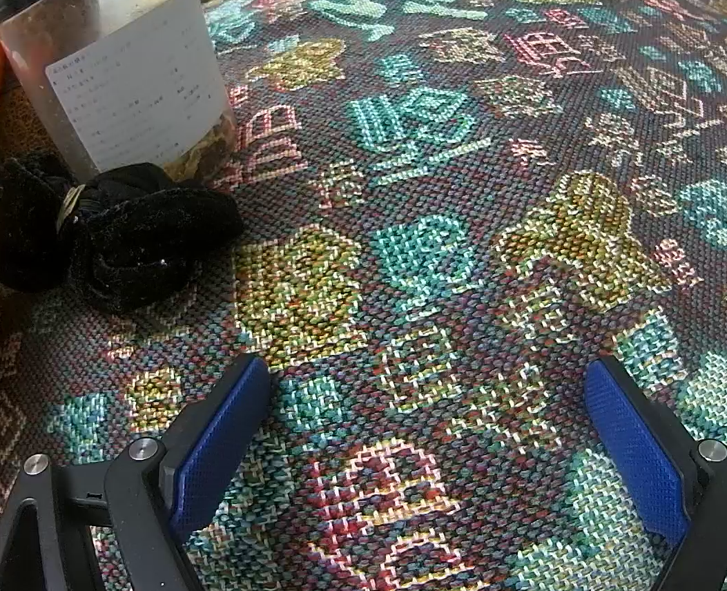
the surface at (418, 268) depth estimate	14 centimetres
the surface at (710, 131) depth estimate	16 centimetres
the surface at (324, 101) depth estimate	19 centimetres
the surface at (520, 229) depth estimate	14 centimetres
the surface at (441, 126) depth estimate	17 centimetres
